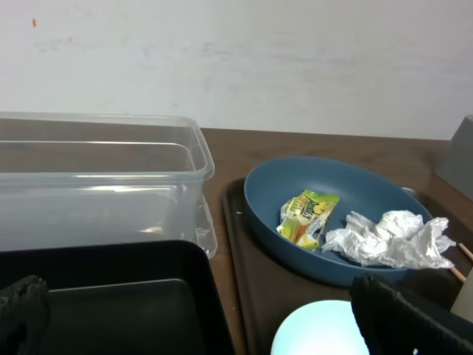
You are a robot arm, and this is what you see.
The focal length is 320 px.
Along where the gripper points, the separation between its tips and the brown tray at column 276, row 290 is 0.15 m.
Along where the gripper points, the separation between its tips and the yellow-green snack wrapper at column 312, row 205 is 0.27 m.
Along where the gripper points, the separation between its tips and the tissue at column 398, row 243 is 0.17 m.
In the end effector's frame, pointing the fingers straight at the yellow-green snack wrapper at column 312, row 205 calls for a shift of 0.14 m right and 0.13 m down.
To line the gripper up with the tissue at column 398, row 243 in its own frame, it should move 0.18 m right and 0.11 m down.
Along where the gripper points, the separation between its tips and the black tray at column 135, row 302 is 0.13 m.
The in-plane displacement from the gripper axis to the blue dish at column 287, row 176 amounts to 0.12 m right and 0.11 m down.
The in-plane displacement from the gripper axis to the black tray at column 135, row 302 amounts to 0.05 m left and 0.15 m down.
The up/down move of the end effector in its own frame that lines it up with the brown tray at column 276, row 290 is 0.16 m down.
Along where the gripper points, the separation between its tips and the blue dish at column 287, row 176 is 0.31 m.
